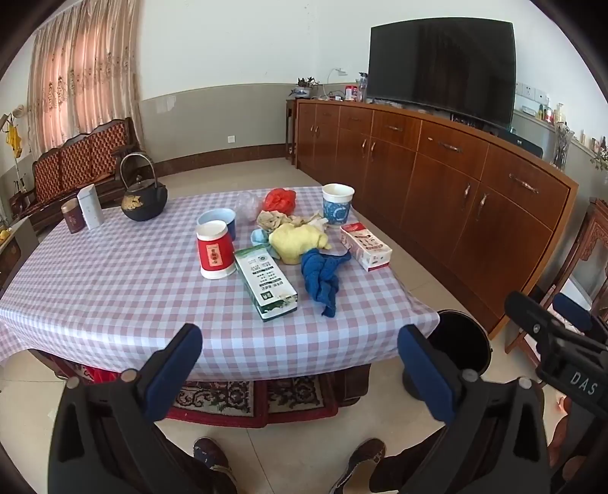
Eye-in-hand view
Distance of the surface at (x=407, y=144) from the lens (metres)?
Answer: 1.006
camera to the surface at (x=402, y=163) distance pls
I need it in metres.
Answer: 1.077
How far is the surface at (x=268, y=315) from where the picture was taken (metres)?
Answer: 0.306
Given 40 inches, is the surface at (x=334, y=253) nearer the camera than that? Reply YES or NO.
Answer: YES.
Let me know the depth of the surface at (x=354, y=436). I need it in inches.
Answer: 20.4
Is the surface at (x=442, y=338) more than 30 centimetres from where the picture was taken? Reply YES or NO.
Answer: YES.
